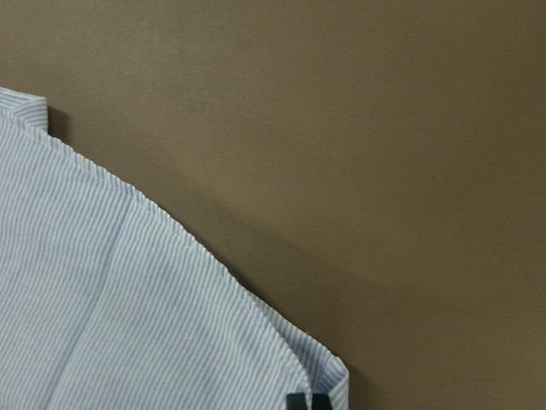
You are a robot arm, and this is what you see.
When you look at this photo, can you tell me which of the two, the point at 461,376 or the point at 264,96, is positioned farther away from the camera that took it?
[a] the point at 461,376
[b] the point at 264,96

[b] the point at 264,96

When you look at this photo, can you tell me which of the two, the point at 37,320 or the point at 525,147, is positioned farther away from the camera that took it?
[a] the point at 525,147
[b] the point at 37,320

[b] the point at 37,320

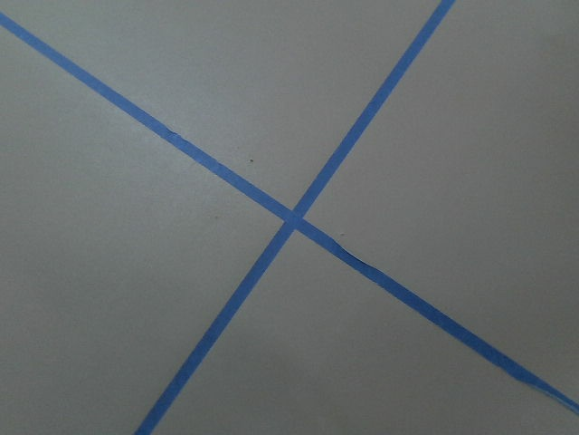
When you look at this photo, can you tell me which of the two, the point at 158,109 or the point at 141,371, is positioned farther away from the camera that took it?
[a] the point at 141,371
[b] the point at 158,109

[b] the point at 158,109

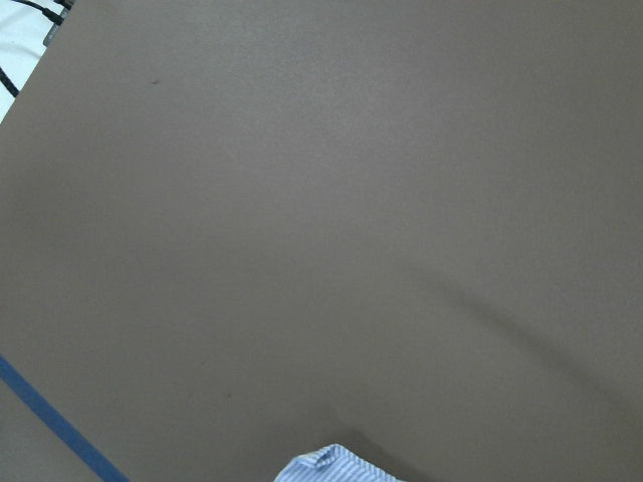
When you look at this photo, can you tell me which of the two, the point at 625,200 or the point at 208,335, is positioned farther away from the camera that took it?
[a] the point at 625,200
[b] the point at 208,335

[b] the point at 208,335

